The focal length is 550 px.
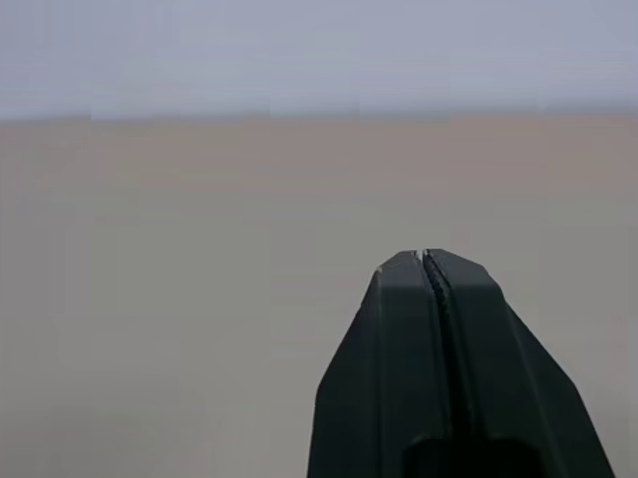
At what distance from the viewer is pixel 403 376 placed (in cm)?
6.4

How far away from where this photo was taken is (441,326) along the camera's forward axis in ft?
0.239

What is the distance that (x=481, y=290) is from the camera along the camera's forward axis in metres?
0.075

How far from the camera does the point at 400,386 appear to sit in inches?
2.50

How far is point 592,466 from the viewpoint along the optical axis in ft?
0.190

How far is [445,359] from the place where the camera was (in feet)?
0.225

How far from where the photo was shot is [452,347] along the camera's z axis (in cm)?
6.9
